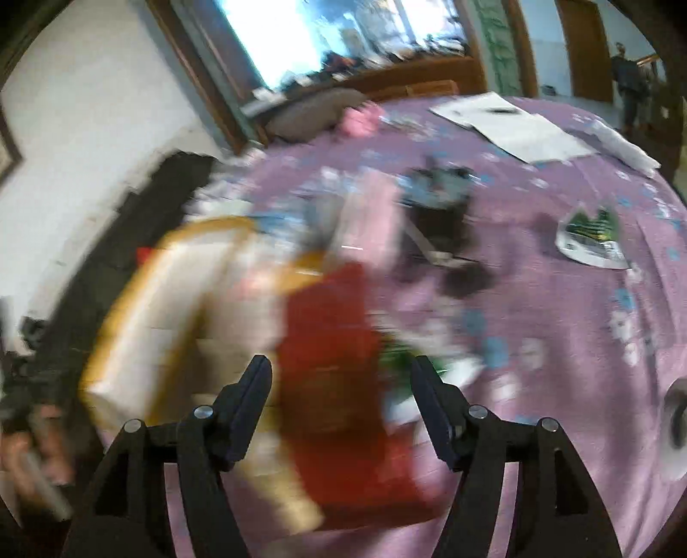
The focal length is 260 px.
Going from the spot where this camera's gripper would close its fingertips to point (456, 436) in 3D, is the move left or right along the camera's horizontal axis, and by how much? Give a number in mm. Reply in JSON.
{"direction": "right", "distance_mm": 33}

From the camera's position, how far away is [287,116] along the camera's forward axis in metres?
0.528

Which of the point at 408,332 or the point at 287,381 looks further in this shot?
the point at 408,332

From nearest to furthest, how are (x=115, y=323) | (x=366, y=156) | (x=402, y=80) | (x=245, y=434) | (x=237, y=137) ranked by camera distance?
1. (x=245, y=434)
2. (x=115, y=323)
3. (x=366, y=156)
4. (x=402, y=80)
5. (x=237, y=137)

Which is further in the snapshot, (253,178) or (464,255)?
(253,178)

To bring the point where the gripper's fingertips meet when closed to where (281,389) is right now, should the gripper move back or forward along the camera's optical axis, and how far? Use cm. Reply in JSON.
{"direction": "forward", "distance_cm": 2.2}

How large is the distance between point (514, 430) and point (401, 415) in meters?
0.075

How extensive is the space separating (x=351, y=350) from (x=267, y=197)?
0.345 m

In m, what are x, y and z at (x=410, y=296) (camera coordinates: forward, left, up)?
(0.193, -0.052, -0.004)

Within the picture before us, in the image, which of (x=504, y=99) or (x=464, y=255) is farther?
(x=504, y=99)

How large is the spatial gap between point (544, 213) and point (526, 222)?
2.8cm

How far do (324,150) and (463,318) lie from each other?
1.405ft

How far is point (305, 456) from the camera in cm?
12.2

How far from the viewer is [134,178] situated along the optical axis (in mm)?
1063

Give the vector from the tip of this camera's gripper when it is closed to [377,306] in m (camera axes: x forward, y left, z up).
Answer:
(0.068, -0.027, 0.025)

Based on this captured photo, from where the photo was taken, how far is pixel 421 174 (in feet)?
0.666

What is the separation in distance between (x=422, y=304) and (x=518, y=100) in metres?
0.618

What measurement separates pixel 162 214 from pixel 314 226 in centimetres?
125.1

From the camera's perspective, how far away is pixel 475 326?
16.1 centimetres

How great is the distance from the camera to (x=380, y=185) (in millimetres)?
188

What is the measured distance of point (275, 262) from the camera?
8.91 inches

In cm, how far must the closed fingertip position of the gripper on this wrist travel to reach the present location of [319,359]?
3.0

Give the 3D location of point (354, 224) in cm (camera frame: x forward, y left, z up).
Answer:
(18.0, -0.9, 4.7)

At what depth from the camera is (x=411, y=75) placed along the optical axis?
0.806 m

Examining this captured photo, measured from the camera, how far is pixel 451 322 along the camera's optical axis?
16.9cm

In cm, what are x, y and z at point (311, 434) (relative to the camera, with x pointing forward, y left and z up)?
(12.8, 1.6, -7.8)

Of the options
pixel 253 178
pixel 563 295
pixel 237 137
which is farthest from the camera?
pixel 237 137
